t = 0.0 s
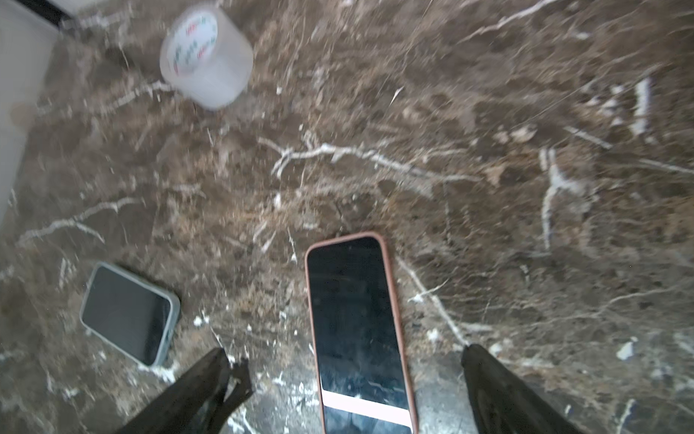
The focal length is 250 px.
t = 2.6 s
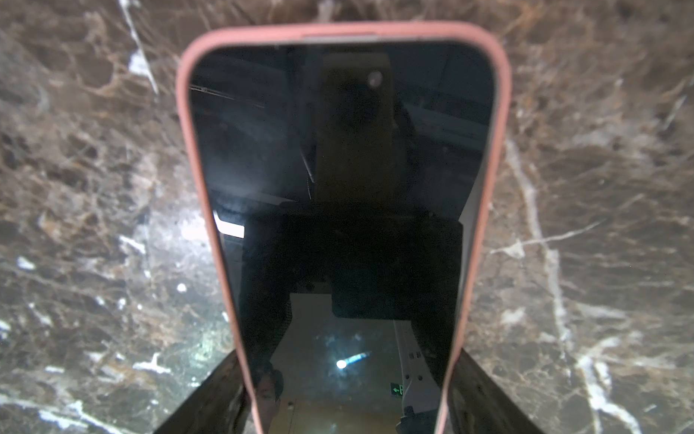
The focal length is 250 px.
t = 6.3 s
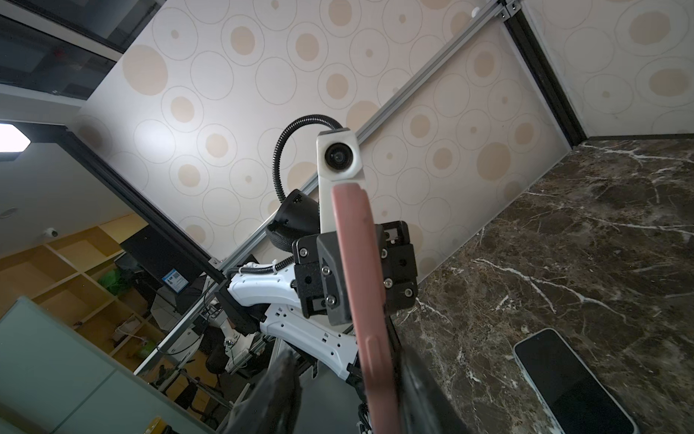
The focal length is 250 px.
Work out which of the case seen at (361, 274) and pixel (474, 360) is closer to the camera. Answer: case seen at (361, 274)
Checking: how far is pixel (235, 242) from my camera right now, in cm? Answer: 73.6
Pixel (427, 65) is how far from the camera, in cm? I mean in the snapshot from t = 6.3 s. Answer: 64.7
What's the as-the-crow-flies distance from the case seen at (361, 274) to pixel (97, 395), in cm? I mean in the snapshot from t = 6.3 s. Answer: 291.6
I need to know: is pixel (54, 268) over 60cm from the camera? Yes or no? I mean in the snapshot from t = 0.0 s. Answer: No
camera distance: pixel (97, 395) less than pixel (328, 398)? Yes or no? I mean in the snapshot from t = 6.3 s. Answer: No
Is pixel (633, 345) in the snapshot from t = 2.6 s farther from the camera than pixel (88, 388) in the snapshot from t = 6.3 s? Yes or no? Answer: No
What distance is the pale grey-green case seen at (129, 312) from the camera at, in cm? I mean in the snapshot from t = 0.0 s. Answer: 29.0
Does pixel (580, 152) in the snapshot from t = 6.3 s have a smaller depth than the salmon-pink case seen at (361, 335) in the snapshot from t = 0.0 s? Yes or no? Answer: No
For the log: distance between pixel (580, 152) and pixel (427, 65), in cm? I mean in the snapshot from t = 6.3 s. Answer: 46.0
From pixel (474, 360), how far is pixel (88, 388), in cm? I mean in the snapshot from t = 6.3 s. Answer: 277.0
